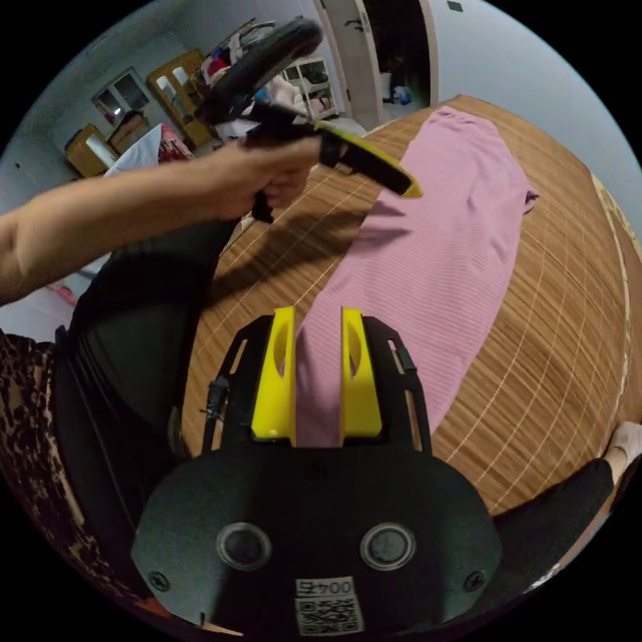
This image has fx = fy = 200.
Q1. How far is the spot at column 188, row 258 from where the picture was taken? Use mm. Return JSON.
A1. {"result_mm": 268}

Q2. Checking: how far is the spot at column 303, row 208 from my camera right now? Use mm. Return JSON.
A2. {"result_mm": 308}

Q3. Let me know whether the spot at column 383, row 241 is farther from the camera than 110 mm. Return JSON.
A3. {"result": true}

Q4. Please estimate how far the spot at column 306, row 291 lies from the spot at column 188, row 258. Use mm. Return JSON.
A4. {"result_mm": 201}

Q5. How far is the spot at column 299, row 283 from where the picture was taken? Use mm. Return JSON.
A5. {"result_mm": 267}

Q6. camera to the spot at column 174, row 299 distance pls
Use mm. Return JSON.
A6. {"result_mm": 257}

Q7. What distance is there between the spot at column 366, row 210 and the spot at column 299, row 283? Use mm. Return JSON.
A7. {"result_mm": 159}

